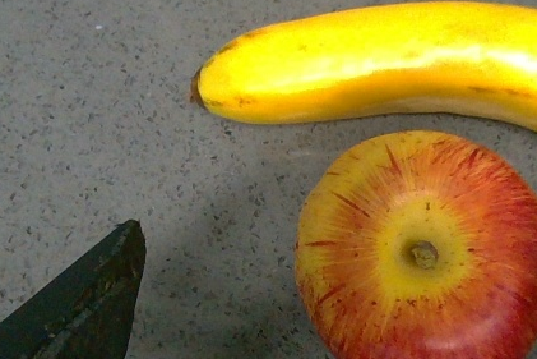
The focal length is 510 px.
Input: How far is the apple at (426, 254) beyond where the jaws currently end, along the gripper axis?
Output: 1.0 cm
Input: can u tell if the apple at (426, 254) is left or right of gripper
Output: right
